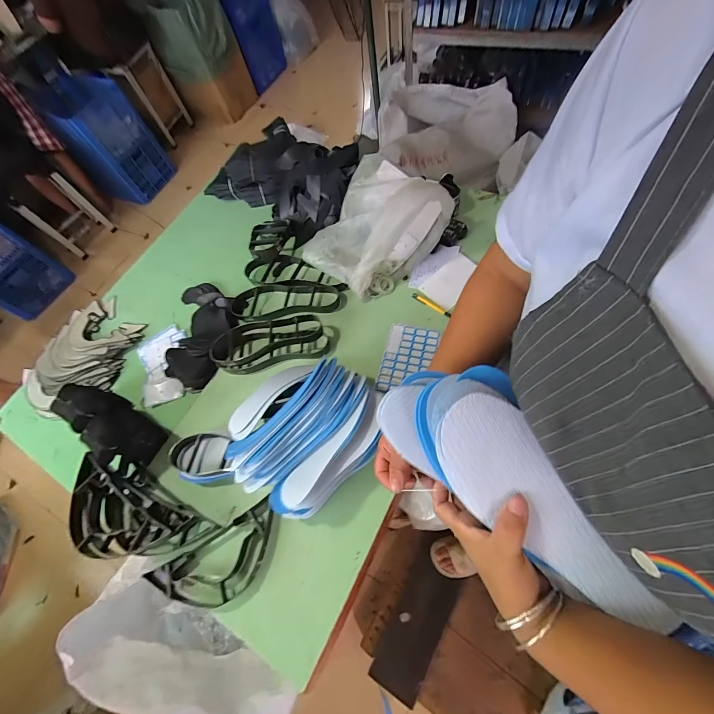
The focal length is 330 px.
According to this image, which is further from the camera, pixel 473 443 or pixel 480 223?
pixel 480 223

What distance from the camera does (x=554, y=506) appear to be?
0.969 ft

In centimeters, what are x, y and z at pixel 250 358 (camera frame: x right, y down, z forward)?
(-25.3, 0.3, 78.9)

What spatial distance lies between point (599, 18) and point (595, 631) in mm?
1894

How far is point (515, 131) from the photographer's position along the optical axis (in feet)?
4.979

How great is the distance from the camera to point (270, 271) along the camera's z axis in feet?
3.163

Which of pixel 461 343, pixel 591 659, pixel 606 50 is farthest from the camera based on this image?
pixel 461 343

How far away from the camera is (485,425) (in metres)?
0.291

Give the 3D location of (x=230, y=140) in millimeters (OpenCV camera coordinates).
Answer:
(-909, -1550, 2381)

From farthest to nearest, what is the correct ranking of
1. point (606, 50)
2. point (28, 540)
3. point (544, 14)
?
point (28, 540) > point (544, 14) > point (606, 50)

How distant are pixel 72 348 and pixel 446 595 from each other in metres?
1.334

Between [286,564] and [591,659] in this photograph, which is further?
[286,564]

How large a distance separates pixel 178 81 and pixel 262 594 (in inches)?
107.73

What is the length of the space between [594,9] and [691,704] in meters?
1.916

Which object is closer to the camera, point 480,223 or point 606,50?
point 606,50

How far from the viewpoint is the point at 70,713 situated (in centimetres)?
103.4

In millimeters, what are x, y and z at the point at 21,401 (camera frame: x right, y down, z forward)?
(-887, 118, 878)

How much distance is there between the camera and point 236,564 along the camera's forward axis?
64.0 cm

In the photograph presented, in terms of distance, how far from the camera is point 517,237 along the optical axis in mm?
317

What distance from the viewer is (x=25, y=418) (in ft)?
2.813

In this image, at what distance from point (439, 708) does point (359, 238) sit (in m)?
1.344

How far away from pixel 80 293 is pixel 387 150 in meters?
1.910

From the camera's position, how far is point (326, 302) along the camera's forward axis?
0.919 m
